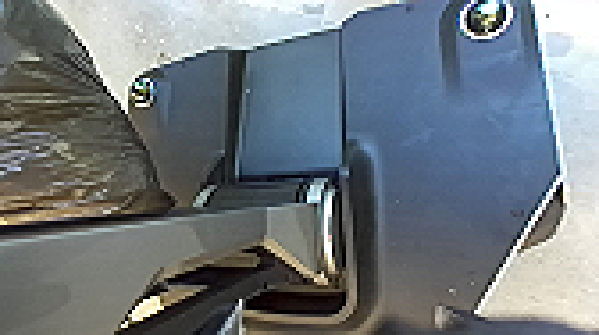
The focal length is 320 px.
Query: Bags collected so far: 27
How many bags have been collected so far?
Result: So far, 27 bags have been collected.
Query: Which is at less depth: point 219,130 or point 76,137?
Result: Point 76,137
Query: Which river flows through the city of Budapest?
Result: The Danube
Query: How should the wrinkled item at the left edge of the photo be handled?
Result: It should be grasped gently and kept away from sharp edges, since thin material of this kind may tear.
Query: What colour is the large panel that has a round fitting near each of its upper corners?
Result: Dark grey
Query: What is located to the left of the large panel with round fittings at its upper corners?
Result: A crinkled, shiny, dark plastic bag is to the left of the panel.
